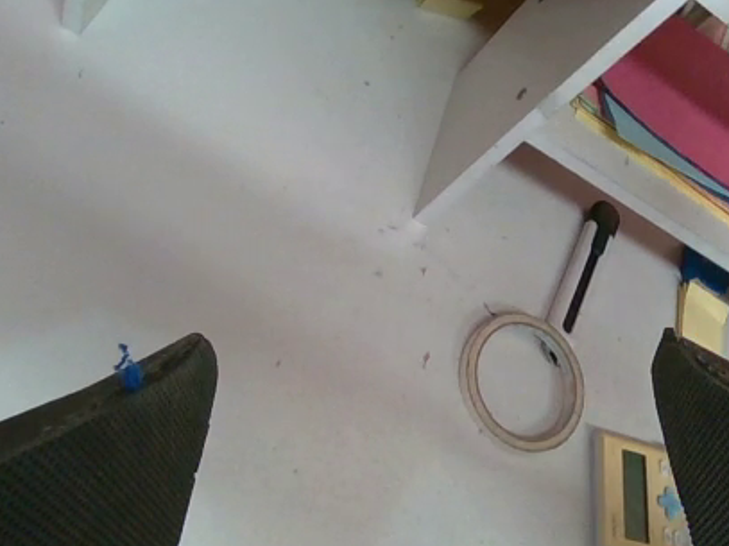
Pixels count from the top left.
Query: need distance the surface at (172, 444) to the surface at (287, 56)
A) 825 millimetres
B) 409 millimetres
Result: B) 409 millimetres
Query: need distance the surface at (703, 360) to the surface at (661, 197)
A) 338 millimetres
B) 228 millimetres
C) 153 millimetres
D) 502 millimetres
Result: A) 338 millimetres
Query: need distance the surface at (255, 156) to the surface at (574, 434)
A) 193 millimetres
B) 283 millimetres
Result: B) 283 millimetres
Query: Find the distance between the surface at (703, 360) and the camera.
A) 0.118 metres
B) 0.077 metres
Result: A) 0.118 metres
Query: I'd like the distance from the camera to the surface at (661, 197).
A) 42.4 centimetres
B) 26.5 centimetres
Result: A) 42.4 centimetres
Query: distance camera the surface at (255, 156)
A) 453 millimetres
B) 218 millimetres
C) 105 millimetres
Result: A) 453 millimetres
